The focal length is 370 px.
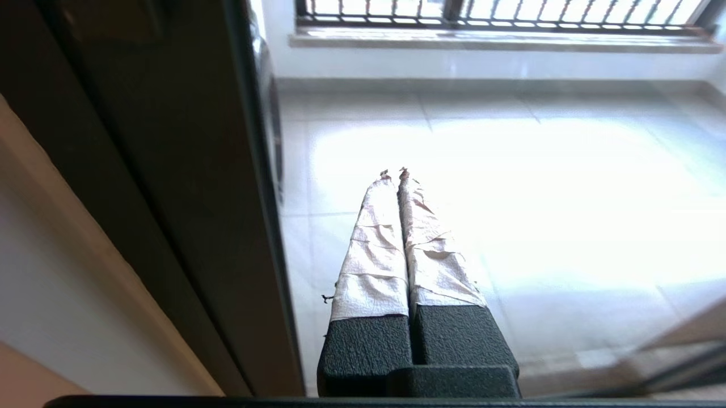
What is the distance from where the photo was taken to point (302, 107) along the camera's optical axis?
1846 mm

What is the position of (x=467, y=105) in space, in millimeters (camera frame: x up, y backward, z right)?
(550, -1971, 555)

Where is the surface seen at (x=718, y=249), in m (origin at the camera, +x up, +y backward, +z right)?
(-0.169, -1.476, 1.440)

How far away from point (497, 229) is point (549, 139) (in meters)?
0.72

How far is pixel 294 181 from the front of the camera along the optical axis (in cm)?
153.3

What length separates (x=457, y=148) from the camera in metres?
1.76

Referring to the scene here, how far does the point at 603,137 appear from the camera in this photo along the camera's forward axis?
6.225 ft

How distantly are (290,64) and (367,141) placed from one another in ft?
1.89

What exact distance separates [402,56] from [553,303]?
53.21 inches

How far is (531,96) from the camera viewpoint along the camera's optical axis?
2.05m

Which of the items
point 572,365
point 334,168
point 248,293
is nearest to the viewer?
point 248,293

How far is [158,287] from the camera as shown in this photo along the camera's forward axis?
0.32 metres

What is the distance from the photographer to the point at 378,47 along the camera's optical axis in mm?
1867

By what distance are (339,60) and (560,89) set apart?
1275mm

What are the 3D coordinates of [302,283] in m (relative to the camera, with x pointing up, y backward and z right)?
(-0.249, -1.225, -0.205)

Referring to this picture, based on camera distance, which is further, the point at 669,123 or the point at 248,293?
the point at 669,123

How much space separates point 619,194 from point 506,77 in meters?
0.84

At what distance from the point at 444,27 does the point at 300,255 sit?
1.51 m

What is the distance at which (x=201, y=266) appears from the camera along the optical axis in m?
0.32

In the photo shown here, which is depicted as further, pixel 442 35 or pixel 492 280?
pixel 442 35

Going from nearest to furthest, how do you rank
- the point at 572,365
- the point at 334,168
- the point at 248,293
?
the point at 248,293
the point at 572,365
the point at 334,168

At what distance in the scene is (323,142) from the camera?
1714 mm
